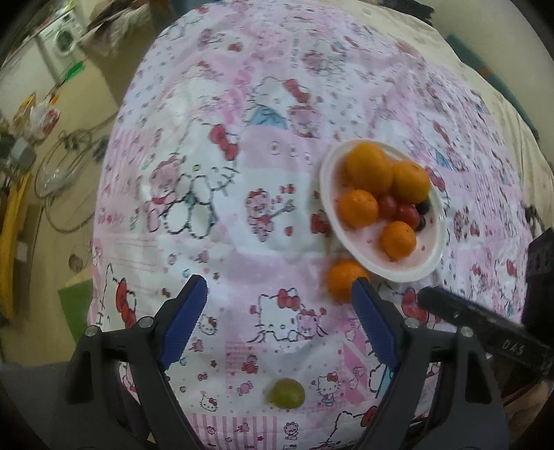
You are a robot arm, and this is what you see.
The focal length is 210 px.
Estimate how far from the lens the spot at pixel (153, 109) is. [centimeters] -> I'd say 24.1 cm.
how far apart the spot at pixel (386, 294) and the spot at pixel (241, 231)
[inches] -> I get 6.9 in.
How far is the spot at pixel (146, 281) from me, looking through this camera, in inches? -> Estimated at 6.5 in.
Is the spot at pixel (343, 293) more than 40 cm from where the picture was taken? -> No
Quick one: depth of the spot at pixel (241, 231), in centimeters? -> Its depth is about 20.3 cm.
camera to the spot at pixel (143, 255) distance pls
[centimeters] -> The spot at pixel (143, 255) sits about 17.5 cm away.
